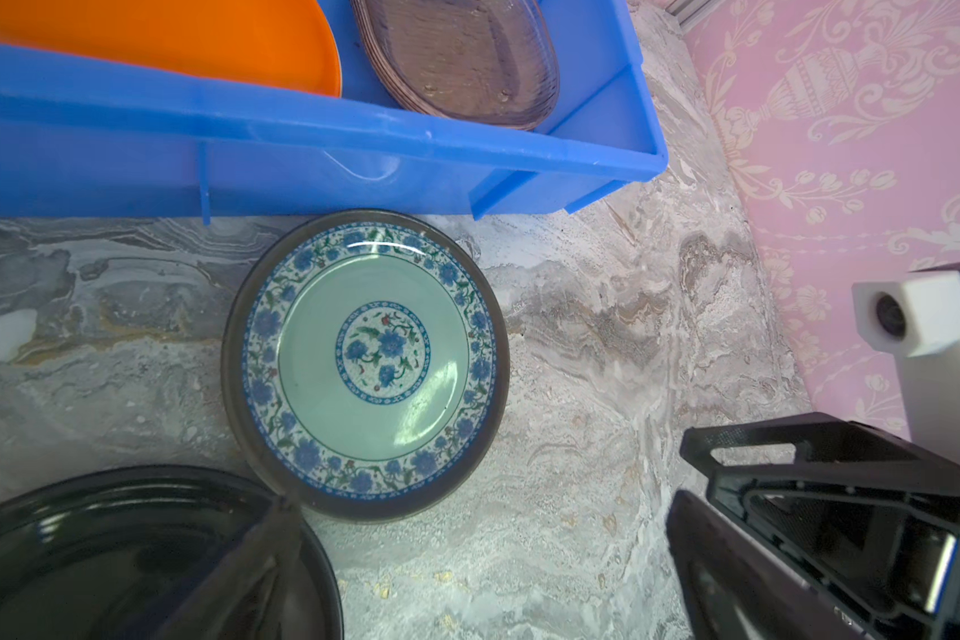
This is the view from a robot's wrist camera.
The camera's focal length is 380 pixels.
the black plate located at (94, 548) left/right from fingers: left 5.3 inches
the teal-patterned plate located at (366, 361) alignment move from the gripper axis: left 2.5 inches and down 1.4 inches
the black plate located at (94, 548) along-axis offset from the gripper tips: 0.7 inches
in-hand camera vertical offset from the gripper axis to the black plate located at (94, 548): down 1.7 inches
